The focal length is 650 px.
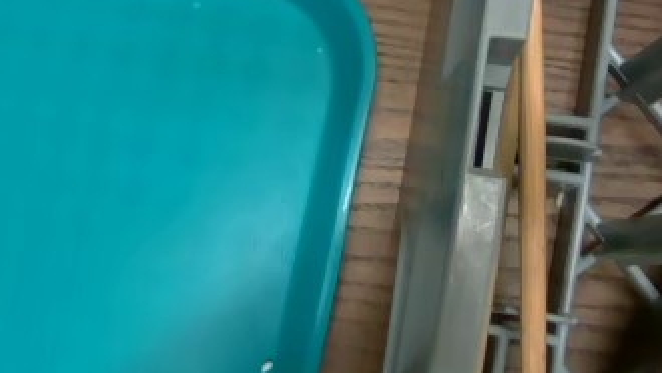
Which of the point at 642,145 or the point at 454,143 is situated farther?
the point at 642,145

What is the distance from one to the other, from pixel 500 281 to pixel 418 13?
10.1cm

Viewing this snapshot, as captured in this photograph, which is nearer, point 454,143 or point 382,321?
point 454,143

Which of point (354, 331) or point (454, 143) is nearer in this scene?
point (454, 143)

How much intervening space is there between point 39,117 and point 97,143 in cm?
2.7

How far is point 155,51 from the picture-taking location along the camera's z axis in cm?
24.8

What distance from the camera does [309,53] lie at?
0.805ft

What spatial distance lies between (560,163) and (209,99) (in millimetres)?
125

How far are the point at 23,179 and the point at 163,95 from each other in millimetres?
65

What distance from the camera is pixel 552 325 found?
0.216 meters

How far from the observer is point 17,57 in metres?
0.250

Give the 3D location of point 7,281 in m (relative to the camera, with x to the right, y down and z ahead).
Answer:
(-0.126, 0.037, 0.238)

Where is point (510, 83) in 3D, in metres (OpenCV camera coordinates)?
(0.040, -0.023, 0.157)

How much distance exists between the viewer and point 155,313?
23.5 centimetres

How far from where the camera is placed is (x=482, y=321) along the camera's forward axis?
0.134 meters

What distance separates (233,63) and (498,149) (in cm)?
13.1

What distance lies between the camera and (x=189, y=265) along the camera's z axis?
9.33 inches

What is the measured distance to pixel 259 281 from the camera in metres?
0.235

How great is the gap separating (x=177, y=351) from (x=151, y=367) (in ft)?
0.038

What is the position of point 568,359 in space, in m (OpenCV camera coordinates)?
(0.080, 0.059, 0.230)

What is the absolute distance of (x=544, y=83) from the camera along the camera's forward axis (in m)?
0.243
